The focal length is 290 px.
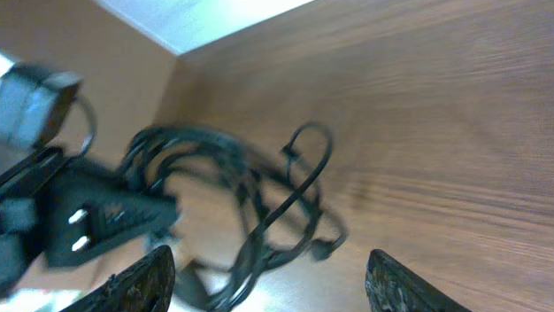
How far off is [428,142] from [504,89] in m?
0.097

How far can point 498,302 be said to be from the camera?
271 millimetres

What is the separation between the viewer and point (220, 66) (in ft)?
2.597

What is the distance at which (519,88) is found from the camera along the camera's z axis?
0.321 meters

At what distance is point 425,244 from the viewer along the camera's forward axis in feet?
1.069

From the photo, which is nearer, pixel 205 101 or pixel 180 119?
pixel 205 101

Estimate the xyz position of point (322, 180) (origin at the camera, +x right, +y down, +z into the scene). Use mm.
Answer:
(70, 38, 445)

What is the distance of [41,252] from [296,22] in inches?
24.07

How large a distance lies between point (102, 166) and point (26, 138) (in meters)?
0.057

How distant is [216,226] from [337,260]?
271 millimetres

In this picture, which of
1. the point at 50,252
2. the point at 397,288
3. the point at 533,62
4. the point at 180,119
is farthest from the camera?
the point at 180,119

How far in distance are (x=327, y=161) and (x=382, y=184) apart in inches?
3.81

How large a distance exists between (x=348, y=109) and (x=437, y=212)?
0.668 feet

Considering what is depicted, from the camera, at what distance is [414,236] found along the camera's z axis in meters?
0.336

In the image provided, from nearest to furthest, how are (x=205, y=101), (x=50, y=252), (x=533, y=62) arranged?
(x=50, y=252)
(x=533, y=62)
(x=205, y=101)

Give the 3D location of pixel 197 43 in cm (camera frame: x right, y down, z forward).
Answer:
(-25.5, -36.1, 92.1)

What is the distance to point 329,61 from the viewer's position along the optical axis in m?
0.526

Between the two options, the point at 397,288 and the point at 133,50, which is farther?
the point at 133,50

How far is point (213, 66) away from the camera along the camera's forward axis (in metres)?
0.820

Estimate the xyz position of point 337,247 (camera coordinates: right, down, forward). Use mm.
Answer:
(82, 124, 390)

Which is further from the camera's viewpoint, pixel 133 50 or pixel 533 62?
pixel 133 50

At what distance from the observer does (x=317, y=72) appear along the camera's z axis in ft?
1.762

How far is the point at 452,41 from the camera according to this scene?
0.389 meters
